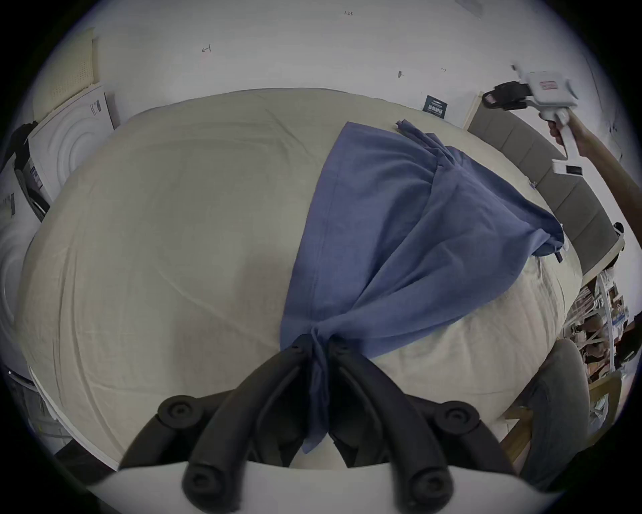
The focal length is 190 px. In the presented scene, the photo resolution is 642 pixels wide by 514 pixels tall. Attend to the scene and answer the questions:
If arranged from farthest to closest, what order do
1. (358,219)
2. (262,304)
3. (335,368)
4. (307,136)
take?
(307,136), (358,219), (262,304), (335,368)

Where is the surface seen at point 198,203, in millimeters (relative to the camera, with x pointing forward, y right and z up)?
(167, -129, 57)

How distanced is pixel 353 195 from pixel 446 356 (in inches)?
6.92

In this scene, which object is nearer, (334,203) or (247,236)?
(247,236)

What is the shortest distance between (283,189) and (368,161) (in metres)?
0.131

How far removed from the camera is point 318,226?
0.169 m

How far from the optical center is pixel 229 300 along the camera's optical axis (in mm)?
124

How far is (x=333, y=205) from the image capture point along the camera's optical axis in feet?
0.599

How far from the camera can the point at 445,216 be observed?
198 millimetres

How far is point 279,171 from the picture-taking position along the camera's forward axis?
0.672 ft

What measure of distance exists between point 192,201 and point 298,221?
4.73 inches

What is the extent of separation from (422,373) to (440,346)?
0.029 m

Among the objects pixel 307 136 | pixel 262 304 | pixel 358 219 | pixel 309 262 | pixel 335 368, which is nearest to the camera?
pixel 335 368

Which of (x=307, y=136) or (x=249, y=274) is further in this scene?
(x=307, y=136)

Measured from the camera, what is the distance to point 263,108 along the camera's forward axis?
0.357 meters

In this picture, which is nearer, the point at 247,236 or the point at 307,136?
the point at 247,236

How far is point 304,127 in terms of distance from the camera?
28.8 centimetres

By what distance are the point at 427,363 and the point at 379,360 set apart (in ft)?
0.137

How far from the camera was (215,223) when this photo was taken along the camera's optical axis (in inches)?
6.18

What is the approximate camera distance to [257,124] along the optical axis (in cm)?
28.2

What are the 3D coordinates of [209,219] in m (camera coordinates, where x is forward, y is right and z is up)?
(0.158, -0.107, 0.036)

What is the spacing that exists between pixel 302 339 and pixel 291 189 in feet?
0.494

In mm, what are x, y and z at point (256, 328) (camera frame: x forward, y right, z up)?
(117, -43, -48)
